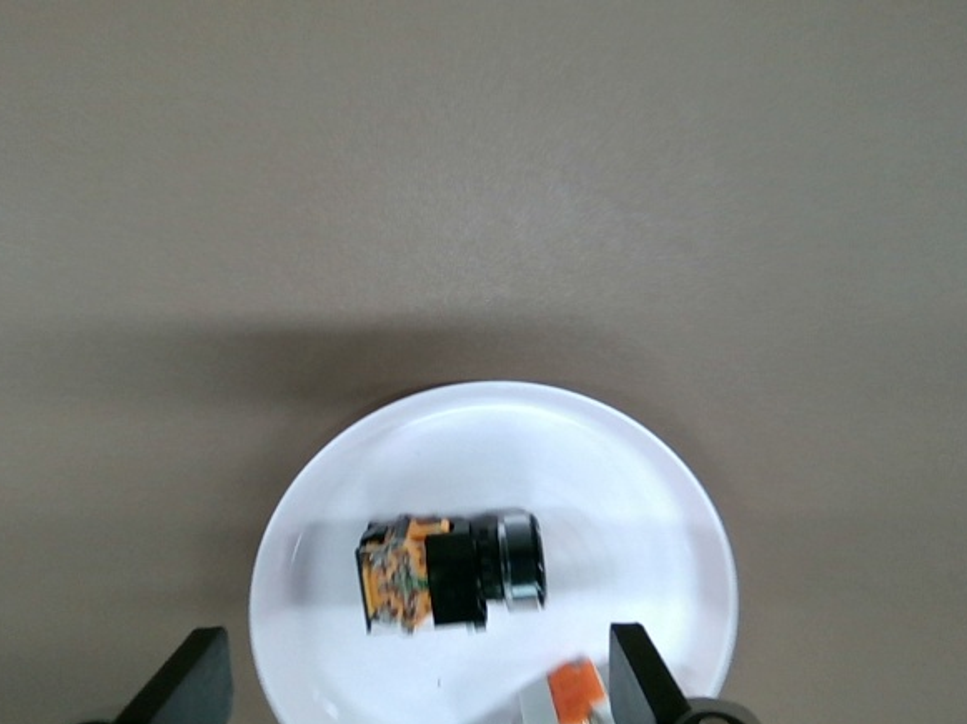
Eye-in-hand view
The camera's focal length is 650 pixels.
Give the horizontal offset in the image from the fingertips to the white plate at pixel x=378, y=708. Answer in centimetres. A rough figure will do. 2 centimetres to the left
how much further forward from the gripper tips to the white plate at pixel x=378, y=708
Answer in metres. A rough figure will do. 0.10 metres
